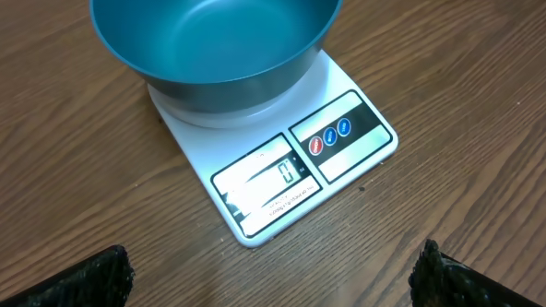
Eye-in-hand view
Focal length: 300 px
Prompt: Estimate depth: the scale at (351, 142).
Response: About 241 mm.

Prompt: 200 mm — is the point at (34, 204) closer than that to the camera? Yes or no?
Response: no

Prompt: is the point at (25, 7) nearer to camera compared to the point at (257, 185)
Yes or no?
Response: no

Prompt: Going by depth from the camera, is the point at (26, 197) the nearer one relative to the point at (356, 30)? Yes or no?
Response: yes

Prompt: Camera-to-point at (372, 76) range?
Response: Maybe 286 mm.

Prompt: Where along the depth axis is the point at (225, 56), counting from the camera?
Response: It's 258 mm away.

